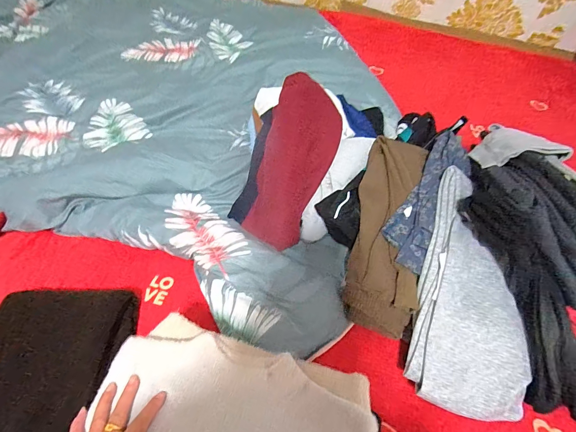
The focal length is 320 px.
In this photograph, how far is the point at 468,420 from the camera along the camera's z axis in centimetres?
57.7

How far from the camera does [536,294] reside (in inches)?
21.04

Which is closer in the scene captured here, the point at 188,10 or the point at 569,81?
the point at 569,81

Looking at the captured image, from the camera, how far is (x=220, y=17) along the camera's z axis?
139.1cm

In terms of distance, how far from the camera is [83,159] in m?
0.819

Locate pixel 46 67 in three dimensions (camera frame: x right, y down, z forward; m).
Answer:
(-0.809, -0.498, 1.084)

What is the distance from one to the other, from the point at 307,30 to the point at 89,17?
2.953 feet

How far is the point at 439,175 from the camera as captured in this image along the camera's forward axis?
692 millimetres

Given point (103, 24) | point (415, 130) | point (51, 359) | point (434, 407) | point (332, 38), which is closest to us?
point (51, 359)

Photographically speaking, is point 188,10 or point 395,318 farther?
point 188,10

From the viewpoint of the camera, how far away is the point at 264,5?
141.8 cm

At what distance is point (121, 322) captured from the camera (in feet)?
1.950

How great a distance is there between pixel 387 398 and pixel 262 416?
27.1 cm

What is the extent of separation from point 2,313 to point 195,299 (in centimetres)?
31.8

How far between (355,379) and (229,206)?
0.467 m

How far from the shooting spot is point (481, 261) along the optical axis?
616 mm

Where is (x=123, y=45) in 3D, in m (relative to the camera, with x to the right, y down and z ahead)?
(-0.619, -0.643, 1.218)

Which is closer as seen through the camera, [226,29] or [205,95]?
[205,95]

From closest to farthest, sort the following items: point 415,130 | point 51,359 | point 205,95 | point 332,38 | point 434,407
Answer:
point 51,359, point 434,407, point 415,130, point 205,95, point 332,38

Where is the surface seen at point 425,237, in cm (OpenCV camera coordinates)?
(26.4, 4.1, 62.5)

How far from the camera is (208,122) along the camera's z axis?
978mm

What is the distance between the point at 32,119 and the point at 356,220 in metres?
0.937

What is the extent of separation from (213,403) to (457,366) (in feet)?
1.344
